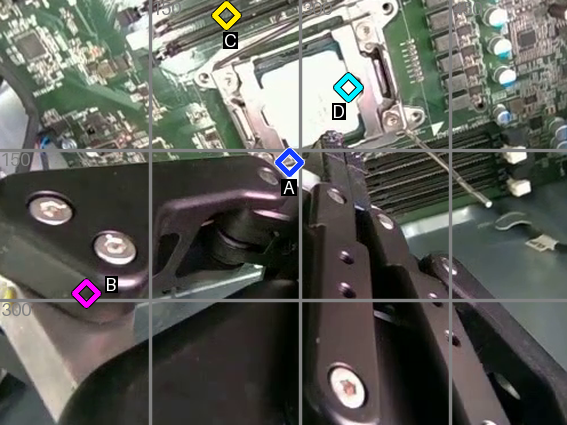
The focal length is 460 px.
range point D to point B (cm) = 17.5
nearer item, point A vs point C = point C
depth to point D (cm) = 21.6
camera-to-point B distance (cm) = 6.8
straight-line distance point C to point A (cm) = 7.9
